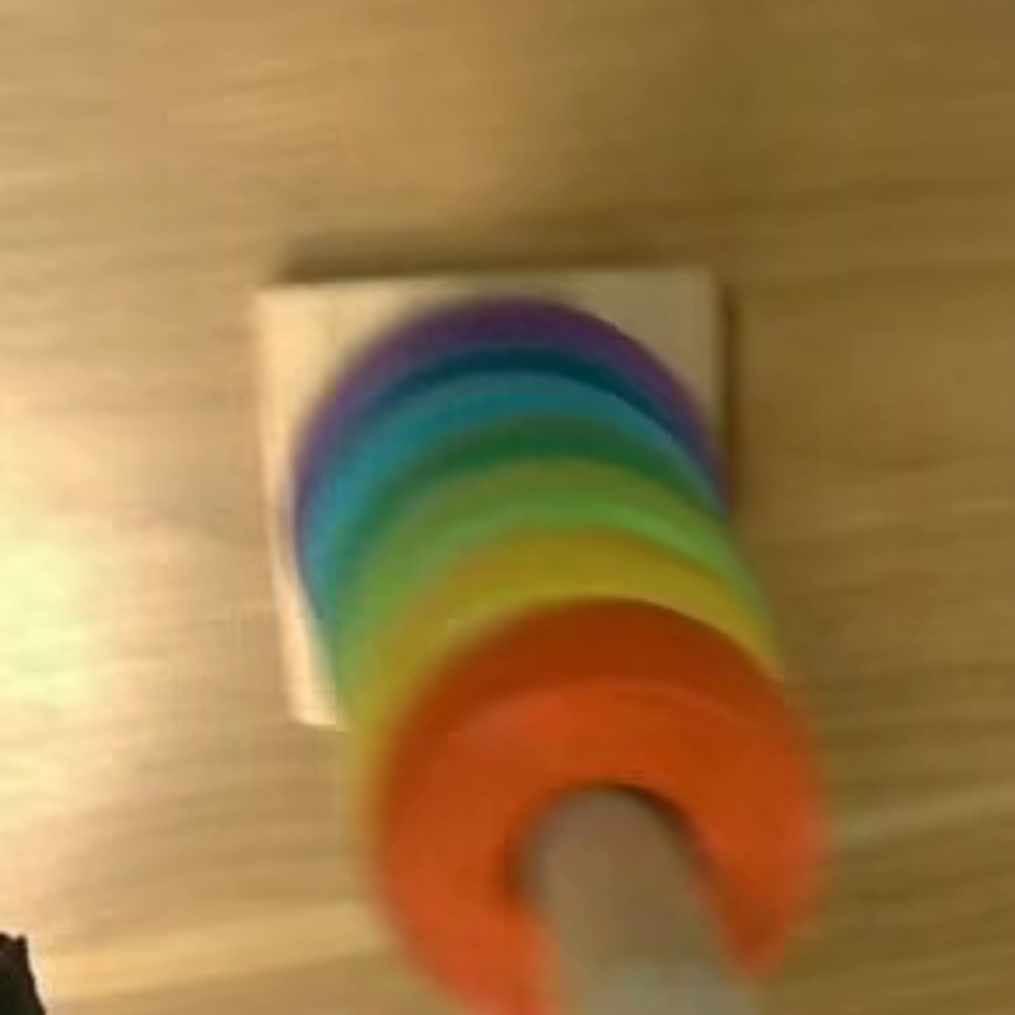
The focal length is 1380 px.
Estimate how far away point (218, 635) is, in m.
0.28
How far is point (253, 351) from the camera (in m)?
0.26
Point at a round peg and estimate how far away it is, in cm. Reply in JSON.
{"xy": [649, 1002], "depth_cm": 10.0}
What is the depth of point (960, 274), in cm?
27.6
